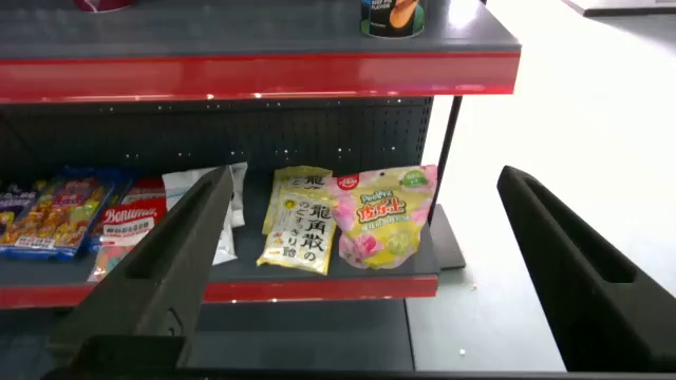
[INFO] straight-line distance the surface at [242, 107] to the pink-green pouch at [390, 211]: 14.9 inches
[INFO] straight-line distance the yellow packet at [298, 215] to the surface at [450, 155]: 45.2 inches
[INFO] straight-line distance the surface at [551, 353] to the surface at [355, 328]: 23.2 inches
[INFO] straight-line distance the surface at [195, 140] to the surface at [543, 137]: 65.8 inches
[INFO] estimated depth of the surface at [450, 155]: 65.1 inches
